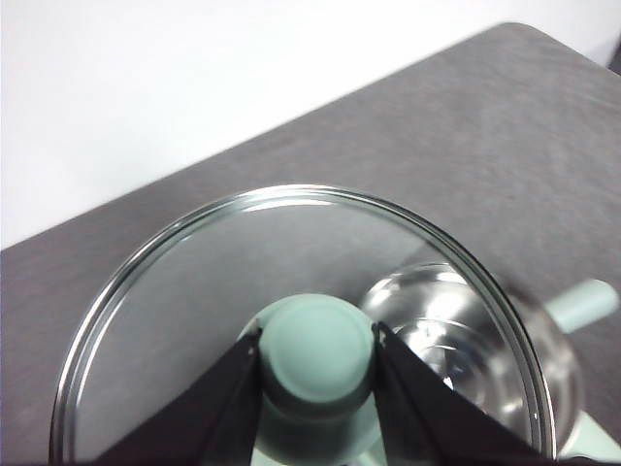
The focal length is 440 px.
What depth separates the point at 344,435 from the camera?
110 mm

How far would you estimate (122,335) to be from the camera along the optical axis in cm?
15.4

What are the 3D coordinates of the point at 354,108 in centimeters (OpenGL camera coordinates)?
(5.6, 19.0, -66.8)

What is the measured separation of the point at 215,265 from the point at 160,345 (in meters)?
0.04

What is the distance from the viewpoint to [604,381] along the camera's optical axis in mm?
445

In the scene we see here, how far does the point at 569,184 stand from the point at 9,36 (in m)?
0.65

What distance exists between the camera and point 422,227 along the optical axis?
17.6cm

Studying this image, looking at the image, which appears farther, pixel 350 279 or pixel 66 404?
pixel 350 279

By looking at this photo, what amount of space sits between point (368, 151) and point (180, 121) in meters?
0.25

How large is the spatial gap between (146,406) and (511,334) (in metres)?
0.13

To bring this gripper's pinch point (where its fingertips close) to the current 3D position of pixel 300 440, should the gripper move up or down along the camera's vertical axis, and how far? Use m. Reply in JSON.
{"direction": "down", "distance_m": 0.021}

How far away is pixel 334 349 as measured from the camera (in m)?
0.10

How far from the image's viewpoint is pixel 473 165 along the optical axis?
2.003 ft

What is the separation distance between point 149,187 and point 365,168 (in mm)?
285

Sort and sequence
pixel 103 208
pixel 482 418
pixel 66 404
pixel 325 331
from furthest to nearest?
pixel 103 208 > pixel 66 404 > pixel 325 331 > pixel 482 418

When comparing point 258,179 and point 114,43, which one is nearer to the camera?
point 114,43

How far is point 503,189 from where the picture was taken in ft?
1.92

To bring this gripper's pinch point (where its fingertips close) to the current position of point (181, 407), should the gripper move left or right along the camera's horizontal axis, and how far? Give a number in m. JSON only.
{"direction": "left", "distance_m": 0.026}

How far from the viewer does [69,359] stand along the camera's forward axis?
0.476 ft

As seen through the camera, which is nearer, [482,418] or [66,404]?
[482,418]

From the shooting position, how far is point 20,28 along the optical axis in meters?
0.37

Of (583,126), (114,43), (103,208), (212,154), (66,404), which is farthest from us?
(583,126)

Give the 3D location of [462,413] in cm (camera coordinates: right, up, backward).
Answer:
(2.5, -3.2, -7.8)

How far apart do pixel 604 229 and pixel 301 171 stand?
0.39 metres

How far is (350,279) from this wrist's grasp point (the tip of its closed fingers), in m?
0.06

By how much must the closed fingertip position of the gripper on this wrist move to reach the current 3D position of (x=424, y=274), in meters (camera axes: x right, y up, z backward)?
(0.040, 0.014, -0.048)

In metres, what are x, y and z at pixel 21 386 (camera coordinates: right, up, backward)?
(-0.285, -0.148, -0.425)
